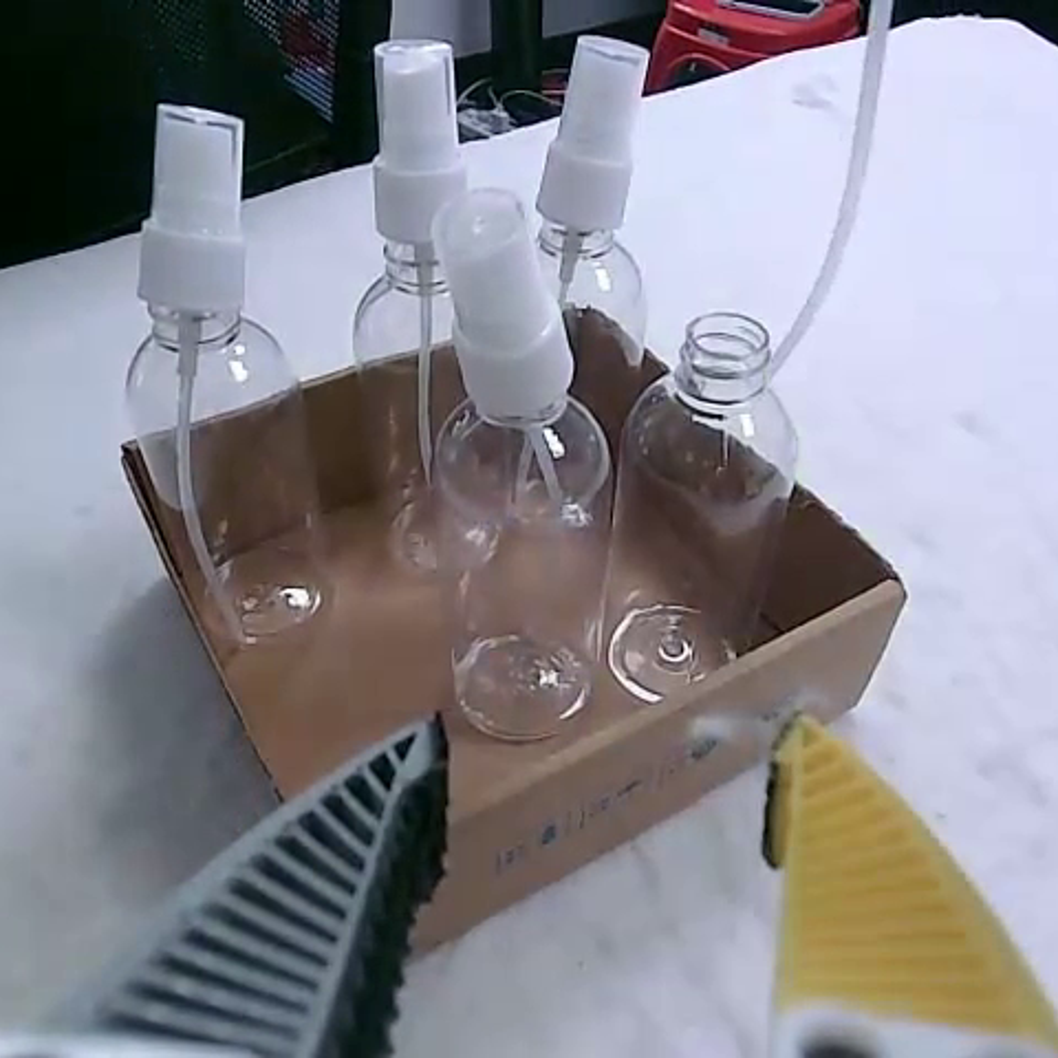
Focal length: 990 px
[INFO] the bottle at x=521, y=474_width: 4.1 centimeters.
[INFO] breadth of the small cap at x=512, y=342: 1.8 centimeters.
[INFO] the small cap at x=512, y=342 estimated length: 4.7 centimeters.
